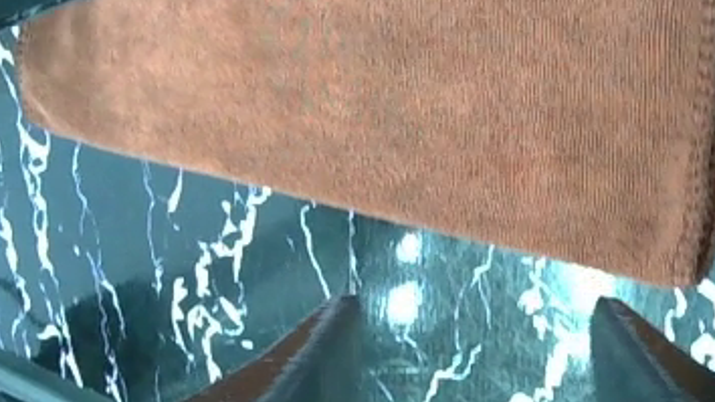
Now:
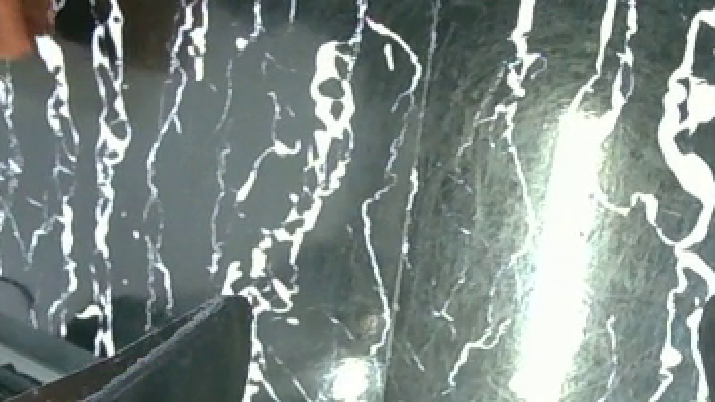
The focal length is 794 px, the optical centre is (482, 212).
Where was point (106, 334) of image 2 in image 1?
[68, 355]
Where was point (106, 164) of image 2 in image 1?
[32, 173]
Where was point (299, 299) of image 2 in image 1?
[250, 321]
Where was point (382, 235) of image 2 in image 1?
[326, 248]
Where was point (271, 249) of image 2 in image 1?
[213, 265]
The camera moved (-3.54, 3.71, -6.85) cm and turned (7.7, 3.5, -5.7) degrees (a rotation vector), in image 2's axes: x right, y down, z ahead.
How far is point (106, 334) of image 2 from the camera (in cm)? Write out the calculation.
Match in image 1: (68, 355)
Lens distortion: small
With the camera's turn undone = (68, 355) rotated by (-7.7, -3.5, 5.7) degrees = (-29, 428)
Disparity in x = -29 - 106 = -135 px
Pixels from centre = -29 - 482 = -511 px
Depth = (focal length · move right - pixels from centre · move ahead) / disparity = (794 · (-3.54) - (-511) · (-6.85)) / (-135) = (-2810.76 - 3500.35) / (-135) = -6311.11 / (-135) = 46.7 cm
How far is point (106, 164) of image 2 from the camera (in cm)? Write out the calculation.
Match in image 1: (32, 173)
Lens distortion: small
With the camera's turn undone = (32, 173) rotated by (-7.7, -3.5, 5.7) degrees = (-33, 232)
Disparity in x = -33 - 106 = -139 px
Pixels from centre = -33 - 482 = -515 px
Depth = (focal length · move right - pixels from centre · move ahead) / disparity = (794 · (-3.54) - (-515) · (-6.85)) / (-139) = (-2810.76 - 3527.75) / (-139) = -6338.51 / (-139) = 45.6 cm
